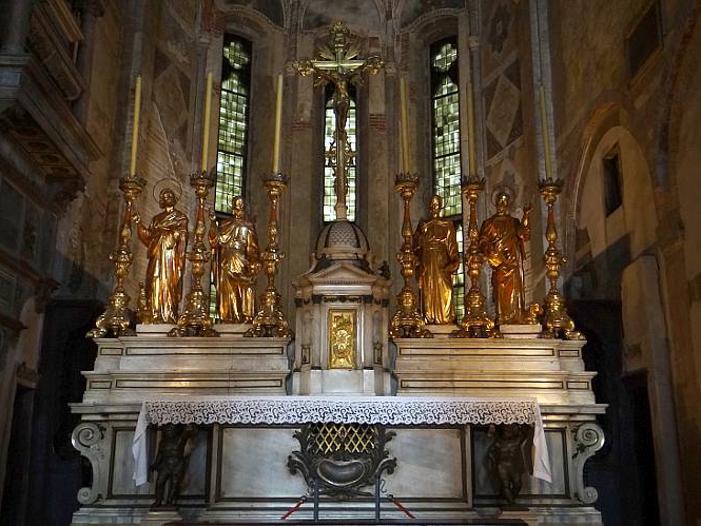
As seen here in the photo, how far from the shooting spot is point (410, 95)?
16.3m

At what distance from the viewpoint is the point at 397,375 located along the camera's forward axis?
633 centimetres

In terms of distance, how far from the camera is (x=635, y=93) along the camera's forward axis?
374 inches

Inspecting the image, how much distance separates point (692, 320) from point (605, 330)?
199cm

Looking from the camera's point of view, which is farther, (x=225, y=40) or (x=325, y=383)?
(x=225, y=40)

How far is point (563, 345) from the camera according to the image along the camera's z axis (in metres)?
6.56

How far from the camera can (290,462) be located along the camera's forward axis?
6.16 meters

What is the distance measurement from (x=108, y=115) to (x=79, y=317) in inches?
142

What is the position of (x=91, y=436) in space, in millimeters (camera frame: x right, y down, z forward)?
(-2048, 1374, 6034)

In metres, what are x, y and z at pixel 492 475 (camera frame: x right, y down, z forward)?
(1.17, 1.75, 6.31)

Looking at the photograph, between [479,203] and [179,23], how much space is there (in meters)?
6.62

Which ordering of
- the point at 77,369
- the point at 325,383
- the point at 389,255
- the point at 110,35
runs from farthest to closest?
the point at 389,255 > the point at 110,35 > the point at 77,369 > the point at 325,383

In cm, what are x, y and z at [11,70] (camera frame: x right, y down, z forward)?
(-337, -192, 758)

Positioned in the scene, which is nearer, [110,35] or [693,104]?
[693,104]

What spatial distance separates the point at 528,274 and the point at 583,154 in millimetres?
2425

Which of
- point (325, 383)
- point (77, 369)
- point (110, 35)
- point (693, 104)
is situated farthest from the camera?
point (110, 35)

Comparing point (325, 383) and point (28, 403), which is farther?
point (28, 403)

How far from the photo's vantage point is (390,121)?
638 inches

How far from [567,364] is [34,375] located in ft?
21.0

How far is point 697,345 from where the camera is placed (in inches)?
309

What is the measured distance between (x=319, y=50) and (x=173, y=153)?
731 centimetres

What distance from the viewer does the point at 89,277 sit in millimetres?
11102

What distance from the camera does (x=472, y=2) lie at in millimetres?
15745
